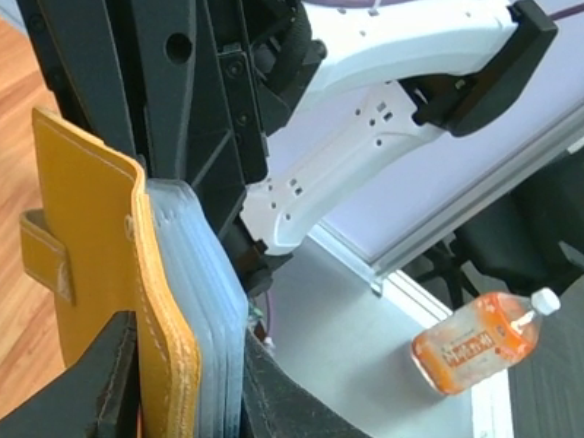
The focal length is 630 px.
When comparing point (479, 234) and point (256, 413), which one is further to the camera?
point (479, 234)

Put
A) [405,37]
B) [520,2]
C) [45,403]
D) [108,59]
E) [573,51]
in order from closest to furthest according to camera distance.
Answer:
[45,403], [108,59], [405,37], [520,2], [573,51]

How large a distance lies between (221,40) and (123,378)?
14.1cm

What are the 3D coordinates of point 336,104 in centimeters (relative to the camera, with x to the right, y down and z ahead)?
(5.8, -15.8, 90.3)

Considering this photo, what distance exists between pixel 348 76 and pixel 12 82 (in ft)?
1.710

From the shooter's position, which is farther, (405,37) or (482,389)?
(482,389)

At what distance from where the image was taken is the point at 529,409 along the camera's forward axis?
275.7 cm

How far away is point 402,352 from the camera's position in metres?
0.943

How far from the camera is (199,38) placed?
19.7cm

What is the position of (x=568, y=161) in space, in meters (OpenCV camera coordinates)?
(1.126, -0.234, 2.815)

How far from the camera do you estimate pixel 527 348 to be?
0.859 metres

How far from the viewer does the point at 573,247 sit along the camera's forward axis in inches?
98.06

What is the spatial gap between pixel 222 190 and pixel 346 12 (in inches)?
8.47

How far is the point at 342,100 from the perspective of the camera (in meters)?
0.897

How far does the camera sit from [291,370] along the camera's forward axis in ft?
2.518

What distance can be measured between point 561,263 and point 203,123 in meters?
2.489

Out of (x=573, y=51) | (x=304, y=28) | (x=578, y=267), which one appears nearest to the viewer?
(x=304, y=28)

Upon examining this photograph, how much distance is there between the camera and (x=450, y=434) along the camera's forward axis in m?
0.900

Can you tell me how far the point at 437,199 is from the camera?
0.947 m

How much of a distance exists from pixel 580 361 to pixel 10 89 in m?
3.321

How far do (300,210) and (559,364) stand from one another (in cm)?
297.7

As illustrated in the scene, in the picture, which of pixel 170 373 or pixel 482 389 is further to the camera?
pixel 482 389

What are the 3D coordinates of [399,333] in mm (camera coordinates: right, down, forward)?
(156, 172, 968)
